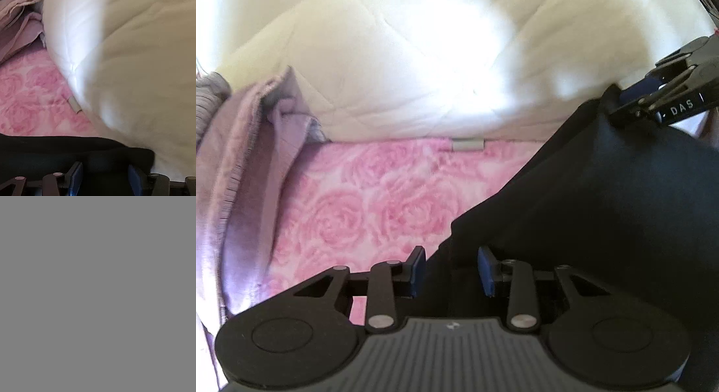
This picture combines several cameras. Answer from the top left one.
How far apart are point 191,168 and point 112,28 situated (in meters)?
0.147

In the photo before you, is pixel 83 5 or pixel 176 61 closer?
pixel 176 61

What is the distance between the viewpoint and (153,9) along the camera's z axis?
126mm

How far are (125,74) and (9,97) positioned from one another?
0.315 m

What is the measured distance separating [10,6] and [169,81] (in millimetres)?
471

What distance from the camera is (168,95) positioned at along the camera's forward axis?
4.55 inches

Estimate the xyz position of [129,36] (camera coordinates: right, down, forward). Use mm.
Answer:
(28, -56, 147)

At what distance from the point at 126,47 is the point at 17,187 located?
136 millimetres

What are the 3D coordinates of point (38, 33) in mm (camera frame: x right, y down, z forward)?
(-178, -196, 472)

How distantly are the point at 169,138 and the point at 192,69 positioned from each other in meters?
0.052

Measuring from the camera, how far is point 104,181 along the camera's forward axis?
10.9 cm

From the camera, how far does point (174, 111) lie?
111mm

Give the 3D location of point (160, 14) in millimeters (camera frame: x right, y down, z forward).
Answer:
(48, -68, 120)

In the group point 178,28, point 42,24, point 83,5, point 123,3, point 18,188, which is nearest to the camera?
point 18,188

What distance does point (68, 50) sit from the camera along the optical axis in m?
0.259

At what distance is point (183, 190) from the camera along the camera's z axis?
7.0 cm

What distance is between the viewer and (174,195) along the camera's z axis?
0.071 metres

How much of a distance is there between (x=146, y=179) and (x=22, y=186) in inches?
2.56

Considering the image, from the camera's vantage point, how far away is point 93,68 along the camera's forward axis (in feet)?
0.653

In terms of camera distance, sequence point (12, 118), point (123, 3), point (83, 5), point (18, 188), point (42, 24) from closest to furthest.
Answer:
point (18, 188), point (123, 3), point (83, 5), point (12, 118), point (42, 24)

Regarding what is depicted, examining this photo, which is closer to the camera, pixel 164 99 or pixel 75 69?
pixel 164 99

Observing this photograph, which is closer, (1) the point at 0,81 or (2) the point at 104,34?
(2) the point at 104,34

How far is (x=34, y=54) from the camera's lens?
0.474 metres
